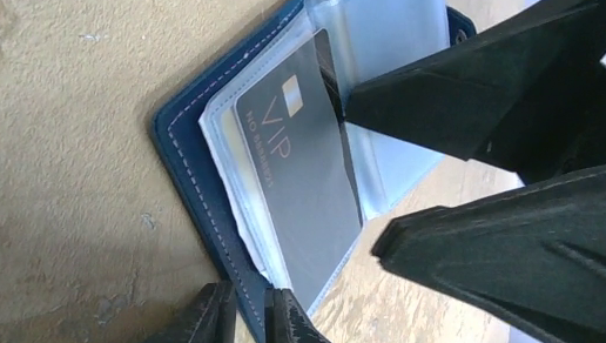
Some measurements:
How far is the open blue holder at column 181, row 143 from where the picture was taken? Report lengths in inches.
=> 5.0
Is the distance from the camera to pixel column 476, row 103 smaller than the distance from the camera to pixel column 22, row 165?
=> No.
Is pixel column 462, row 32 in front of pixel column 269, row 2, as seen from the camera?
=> No.
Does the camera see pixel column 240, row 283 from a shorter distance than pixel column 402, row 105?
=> Yes.
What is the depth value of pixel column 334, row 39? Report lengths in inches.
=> 6.9
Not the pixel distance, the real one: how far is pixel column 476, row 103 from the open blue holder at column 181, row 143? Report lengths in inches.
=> 4.4
